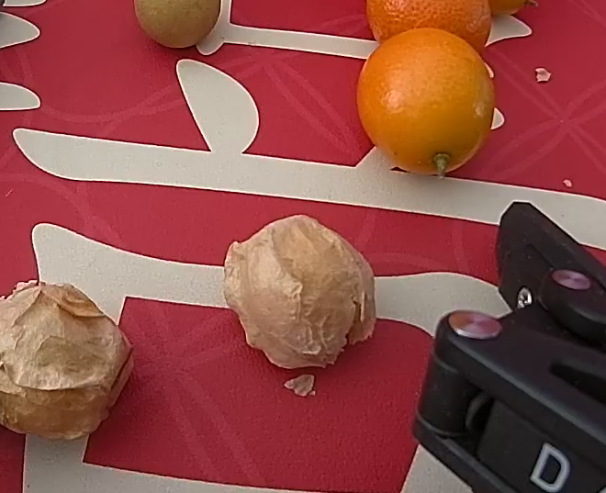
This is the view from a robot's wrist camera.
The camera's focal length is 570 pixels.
I want the one farther from the camera, the surface at (513,151) or the surface at (445,481).
The surface at (513,151)
Which one is less deep in the scene, the surface at (364,26) or the surface at (572,363)?
The surface at (572,363)
Which has the lower depth value, the surface at (266,397) or the surface at (84,368)?
The surface at (84,368)
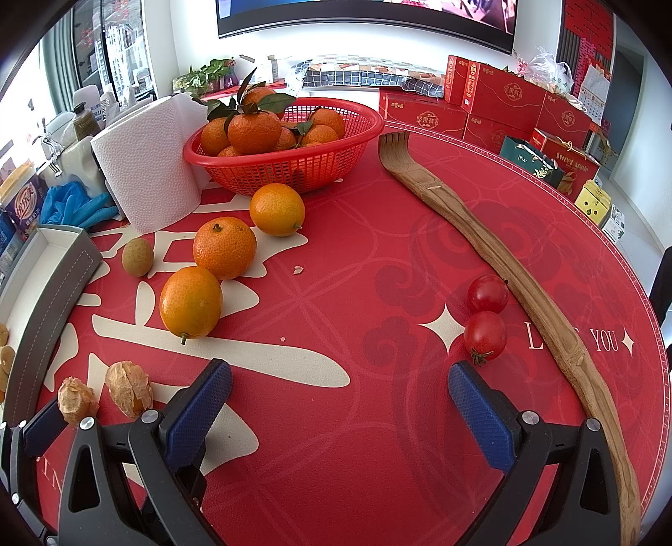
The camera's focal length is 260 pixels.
I want the one farther from the camera, the surface at (383,195) or the surface at (348,381).
The surface at (383,195)
Which one is less deep in the scene, the surface at (473,365) or the surface at (200,435)?
The surface at (200,435)
Which has the lower depth value, the surface at (423,471) or the surface at (552,314)?
The surface at (423,471)
